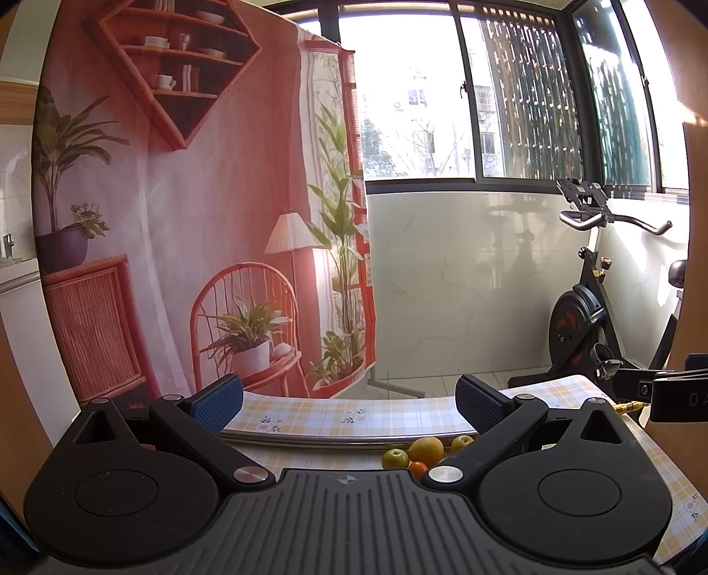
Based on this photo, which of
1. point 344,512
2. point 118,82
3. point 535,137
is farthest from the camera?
point 535,137

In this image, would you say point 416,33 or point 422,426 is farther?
point 416,33

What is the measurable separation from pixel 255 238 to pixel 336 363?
2.049ft

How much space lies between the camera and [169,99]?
0.629 m

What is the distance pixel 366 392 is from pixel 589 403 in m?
1.561

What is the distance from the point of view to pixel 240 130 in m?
0.831

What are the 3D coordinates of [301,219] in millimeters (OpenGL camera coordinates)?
(-157, 269, -1081)

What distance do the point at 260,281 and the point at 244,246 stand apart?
12.0cm

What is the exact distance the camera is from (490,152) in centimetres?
156.1

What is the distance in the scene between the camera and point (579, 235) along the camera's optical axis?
1495 millimetres

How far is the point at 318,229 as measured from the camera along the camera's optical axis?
1162mm

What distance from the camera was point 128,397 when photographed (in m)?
0.629

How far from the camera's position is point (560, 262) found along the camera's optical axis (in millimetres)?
1537

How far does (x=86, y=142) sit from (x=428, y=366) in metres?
1.742

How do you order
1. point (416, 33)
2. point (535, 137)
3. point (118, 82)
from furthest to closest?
point (535, 137)
point (416, 33)
point (118, 82)

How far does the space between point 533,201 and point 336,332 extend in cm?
121.7

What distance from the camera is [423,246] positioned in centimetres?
158.2

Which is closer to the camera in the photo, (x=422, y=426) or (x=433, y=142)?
(x=422, y=426)

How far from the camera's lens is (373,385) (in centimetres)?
164.8

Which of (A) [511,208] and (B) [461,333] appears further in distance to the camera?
(B) [461,333]

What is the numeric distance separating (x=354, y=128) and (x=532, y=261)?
3.665 feet

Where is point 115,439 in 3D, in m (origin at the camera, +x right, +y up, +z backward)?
(-0.058, -0.035, -0.063)

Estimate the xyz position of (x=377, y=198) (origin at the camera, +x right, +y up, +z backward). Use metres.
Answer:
(0.141, 0.486, -1.541)
